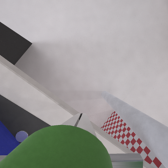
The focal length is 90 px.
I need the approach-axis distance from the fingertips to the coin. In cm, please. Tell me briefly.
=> 2.0 cm along the approach axis.
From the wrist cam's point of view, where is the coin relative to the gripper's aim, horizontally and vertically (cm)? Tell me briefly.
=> Adjust 10.8 cm left and 4.6 cm down.
